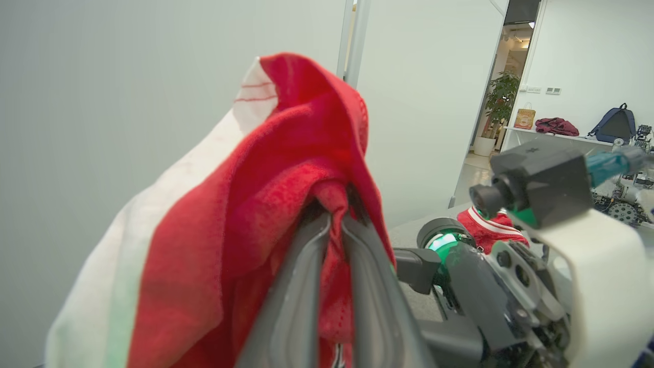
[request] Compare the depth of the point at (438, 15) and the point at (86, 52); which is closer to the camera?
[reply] From the camera's viewpoint, the closer of the point at (438, 15) and the point at (86, 52) is the point at (86, 52).
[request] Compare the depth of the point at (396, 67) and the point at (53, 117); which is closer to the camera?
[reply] From the camera's viewpoint, the closer of the point at (396, 67) and the point at (53, 117) is the point at (53, 117).
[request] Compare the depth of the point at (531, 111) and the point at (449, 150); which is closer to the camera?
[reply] From the camera's viewpoint, the closer of the point at (531, 111) and the point at (449, 150) is the point at (449, 150).
